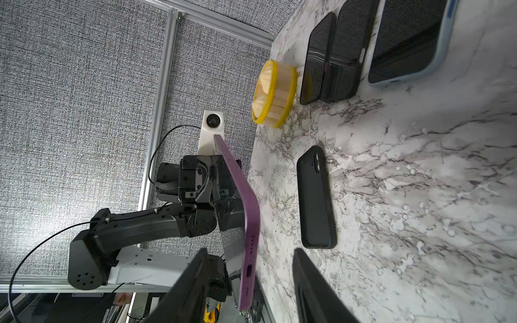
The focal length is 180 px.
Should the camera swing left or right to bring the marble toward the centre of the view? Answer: right
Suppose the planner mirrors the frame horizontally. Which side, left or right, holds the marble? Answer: left
